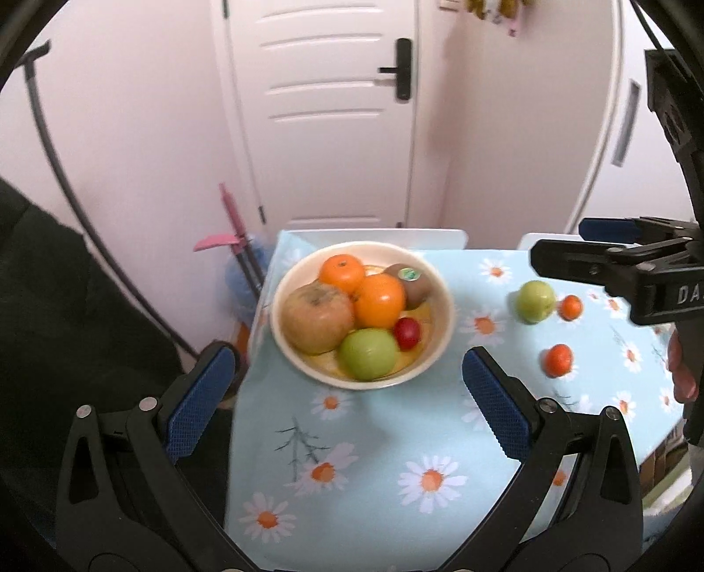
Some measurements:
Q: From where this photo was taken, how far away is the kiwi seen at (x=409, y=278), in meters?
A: 0.300 meters
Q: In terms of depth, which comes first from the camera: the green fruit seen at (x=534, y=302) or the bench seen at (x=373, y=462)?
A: The bench
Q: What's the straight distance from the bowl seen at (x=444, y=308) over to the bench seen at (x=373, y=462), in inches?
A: 7.0 inches
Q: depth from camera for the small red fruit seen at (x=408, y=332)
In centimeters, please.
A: 26.8 centimeters
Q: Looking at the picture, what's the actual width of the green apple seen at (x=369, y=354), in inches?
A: 2.2 inches
